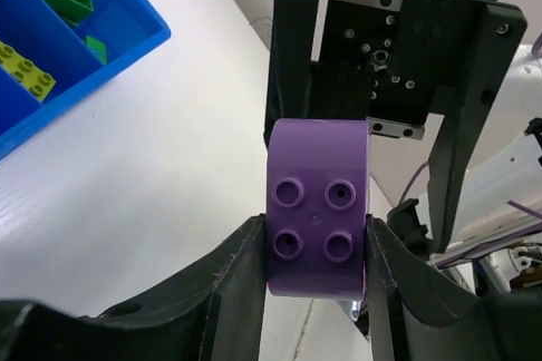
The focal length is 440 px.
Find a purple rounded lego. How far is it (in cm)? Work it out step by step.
Pixel: (317, 161)
Opposite edges: (314, 297), (319, 121)
Apparent size = √((319 − 314)² + (297 − 121)²) = 176 px
Actual size ≈ 5.7 cm
Depth = focal length × actual size ÷ apparent size = 440 × 5.7 ÷ 176 = 14.2 cm
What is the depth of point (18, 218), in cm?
32.2
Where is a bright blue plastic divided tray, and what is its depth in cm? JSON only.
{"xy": [20, 18], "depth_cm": 35.5}
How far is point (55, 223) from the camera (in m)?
0.344
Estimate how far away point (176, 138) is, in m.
0.507
